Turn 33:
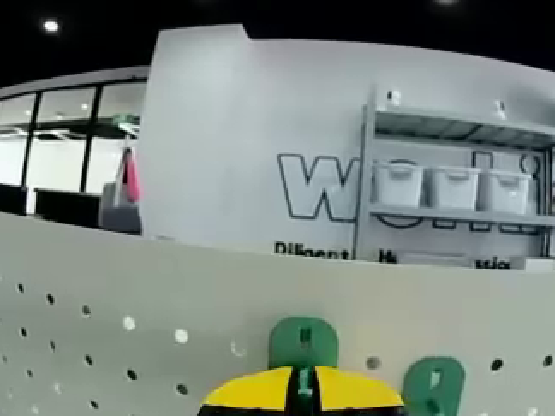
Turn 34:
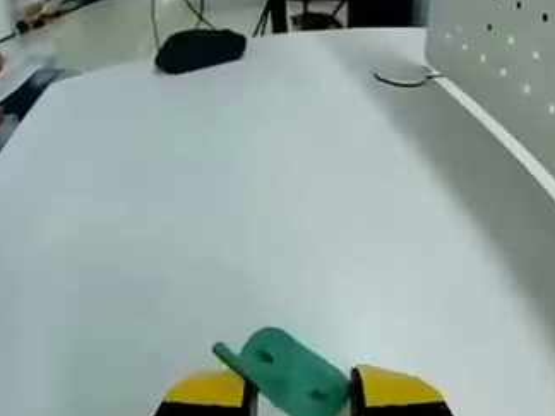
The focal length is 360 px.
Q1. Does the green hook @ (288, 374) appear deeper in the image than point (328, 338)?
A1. Nope

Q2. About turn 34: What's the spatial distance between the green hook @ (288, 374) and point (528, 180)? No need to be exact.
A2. 0.2 m

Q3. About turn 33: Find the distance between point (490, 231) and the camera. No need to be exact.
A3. 2.3 m

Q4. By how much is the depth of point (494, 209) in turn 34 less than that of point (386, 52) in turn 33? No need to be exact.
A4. 2.4 m

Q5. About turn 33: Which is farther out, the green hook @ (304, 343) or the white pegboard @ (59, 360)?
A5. The white pegboard

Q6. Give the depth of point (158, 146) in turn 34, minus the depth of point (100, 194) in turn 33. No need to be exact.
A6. -3.1 m

